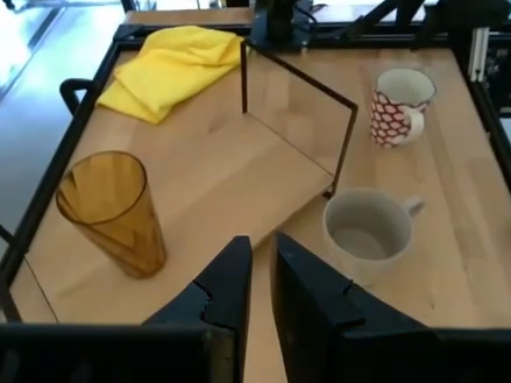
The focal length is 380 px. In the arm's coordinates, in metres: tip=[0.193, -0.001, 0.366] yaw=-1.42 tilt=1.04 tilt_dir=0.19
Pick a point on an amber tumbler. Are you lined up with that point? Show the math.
Amber tumbler: at (103, 196)
Going straight down, the gripper lands: below the picture
Offset right in the picture ≈ -0.159 m
Offset up in the picture ≈ 0.195 m
Picture right, in the arm's axes = (cos(yaw), sin(yaw)) = (cos(-1.42), sin(-1.42)) = (0.150, -0.989)
Picture up, in the arm's axes = (-sin(yaw), cos(yaw)) = (0.989, 0.150)
Move = offset right × picture right + offset up × picture up = -0.159 × (0.150, -0.989) + 0.195 × (0.989, 0.150) = (0.169, 0.187) m
Target = tip + move = (0.193, -0.001) + (0.169, 0.187) = (0.362, 0.186) m
Length of the move = √(0.169² + 0.187²) = 0.252 m
Lined up (within 0.02 m)? 0.252 ≥ 0.02, so no
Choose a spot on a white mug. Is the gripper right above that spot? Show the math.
White mug: at (367, 220)
Going straight down, the gripper lands: below the picture
Offset right in the picture ≈ 0.150 m
Offset up in the picture ≈ 0.224 m
Picture right, in the arm's axes = (cos(yaw), sin(yaw)) = (cos(-1.42), sin(-1.42)) = (0.150, -0.989)
Picture up, in the arm's axes = (-sin(yaw), cos(yaw)) = (0.989, 0.150)
Move = offset right × picture right + offset up × picture up = 0.150 × (0.150, -0.989) + 0.224 × (0.989, 0.150) = (0.244, -0.115) m
Target = tip + move = (0.193, -0.001) + (0.244, -0.115) = (0.437, -0.116) m
Length of the move = √(0.244² + (-0.115)²) = 0.270 m
Lined up (within 0.02 m)? 0.270 ≥ 0.02, so no
